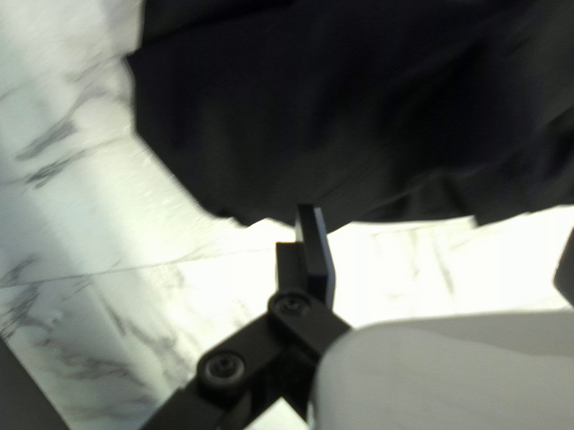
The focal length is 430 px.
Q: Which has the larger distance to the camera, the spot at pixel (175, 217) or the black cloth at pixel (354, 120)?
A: spot at pixel (175, 217)
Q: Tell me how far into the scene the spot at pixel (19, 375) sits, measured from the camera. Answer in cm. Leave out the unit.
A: 48.2
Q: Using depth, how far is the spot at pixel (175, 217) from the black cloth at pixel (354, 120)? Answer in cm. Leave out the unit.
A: 15.7
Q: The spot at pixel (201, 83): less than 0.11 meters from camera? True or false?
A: False.
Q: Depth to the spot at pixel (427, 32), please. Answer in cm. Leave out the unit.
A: 20.6
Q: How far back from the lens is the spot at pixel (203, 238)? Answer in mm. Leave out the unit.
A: 338
